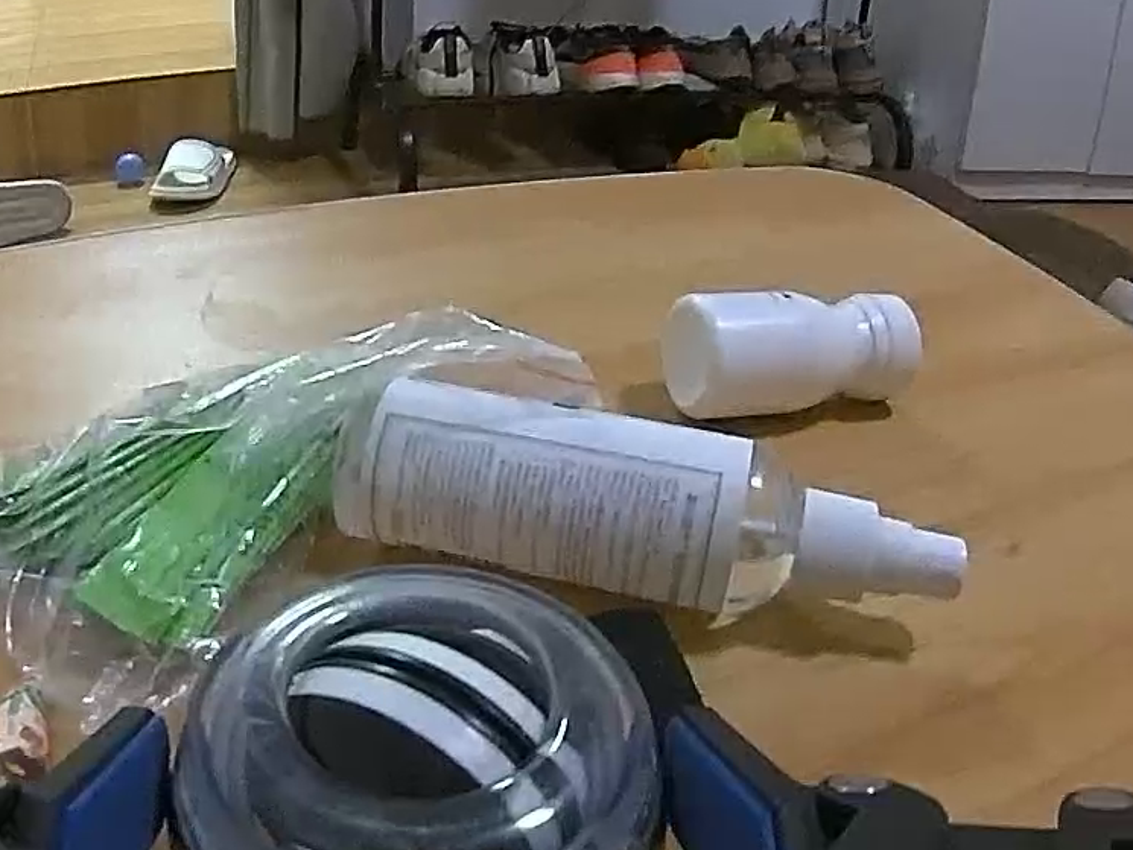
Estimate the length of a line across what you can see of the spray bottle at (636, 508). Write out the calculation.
True size ~ 13.7 cm
Endpoints: (343, 447), (962, 577)
Apparent size = sqrt((962 - 343)**2 + (577 - 447)**2) = 633 px
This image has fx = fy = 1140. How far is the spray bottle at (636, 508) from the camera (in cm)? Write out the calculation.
Distance = focal length * true size / apparent size = 1140 * 13.7 / 633 = 24.7 cm
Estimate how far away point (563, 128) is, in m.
1.992
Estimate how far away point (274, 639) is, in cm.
14.9
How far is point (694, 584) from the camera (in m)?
0.228
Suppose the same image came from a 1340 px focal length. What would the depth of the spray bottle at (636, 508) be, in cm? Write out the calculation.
Distance = focal length * true size / apparent size = 1340 * 13.7 / 633 = 29.0 cm
